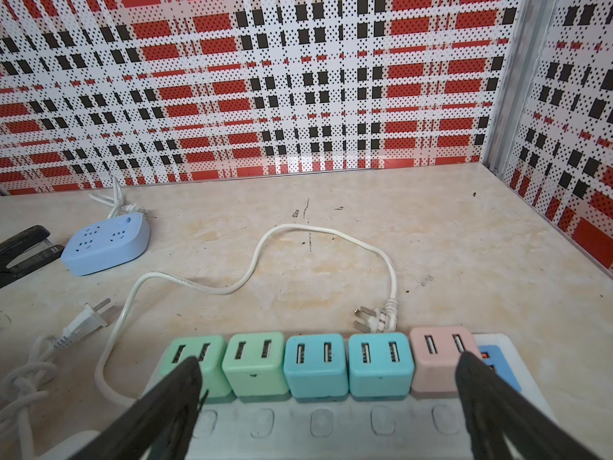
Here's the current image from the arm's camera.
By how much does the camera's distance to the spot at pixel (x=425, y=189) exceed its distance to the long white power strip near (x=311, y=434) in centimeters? 27 cm more distance.
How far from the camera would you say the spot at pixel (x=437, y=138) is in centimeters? It's 55 cm away.
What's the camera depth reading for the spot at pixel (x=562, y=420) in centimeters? Approximately 18 cm.
